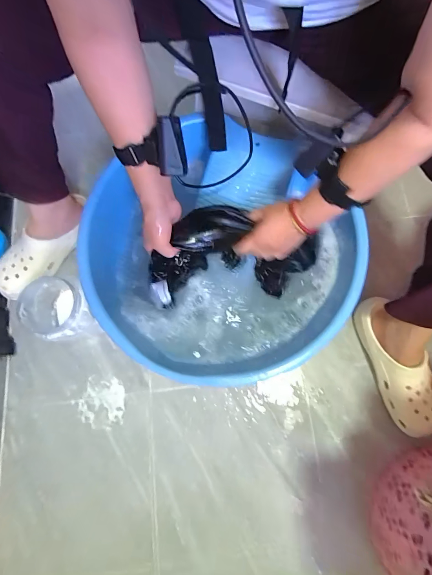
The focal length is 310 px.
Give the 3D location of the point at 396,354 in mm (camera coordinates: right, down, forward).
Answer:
(324, 118, 544)

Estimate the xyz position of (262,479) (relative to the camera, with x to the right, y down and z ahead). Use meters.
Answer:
(0.088, 0.351, 0.595)

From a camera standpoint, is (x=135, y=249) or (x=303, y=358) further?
(x=135, y=249)

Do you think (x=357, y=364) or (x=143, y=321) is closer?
(x=143, y=321)

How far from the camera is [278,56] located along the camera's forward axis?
44.6cm

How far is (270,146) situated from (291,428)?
1.730ft

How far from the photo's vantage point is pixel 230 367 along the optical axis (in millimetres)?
549

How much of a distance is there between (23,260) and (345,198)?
0.59m

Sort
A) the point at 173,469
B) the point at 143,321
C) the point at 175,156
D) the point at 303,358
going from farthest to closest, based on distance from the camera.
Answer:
the point at 173,469, the point at 143,321, the point at 303,358, the point at 175,156

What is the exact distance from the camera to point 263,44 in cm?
43.9

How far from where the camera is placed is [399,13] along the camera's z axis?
1.185 feet

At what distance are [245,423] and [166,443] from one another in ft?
0.50

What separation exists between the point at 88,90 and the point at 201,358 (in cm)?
41.5

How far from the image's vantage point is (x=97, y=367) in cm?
63.4

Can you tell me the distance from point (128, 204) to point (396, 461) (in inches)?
27.28

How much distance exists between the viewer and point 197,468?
60.6 centimetres

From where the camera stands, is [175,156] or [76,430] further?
[76,430]

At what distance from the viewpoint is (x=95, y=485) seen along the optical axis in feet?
1.96

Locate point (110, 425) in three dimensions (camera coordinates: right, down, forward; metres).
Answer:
(-0.192, 0.254, 0.612)

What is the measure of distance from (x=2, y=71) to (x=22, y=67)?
0.03 metres

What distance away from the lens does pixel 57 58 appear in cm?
46.5

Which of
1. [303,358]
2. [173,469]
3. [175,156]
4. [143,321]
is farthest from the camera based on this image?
[173,469]

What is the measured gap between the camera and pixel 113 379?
24.85 inches
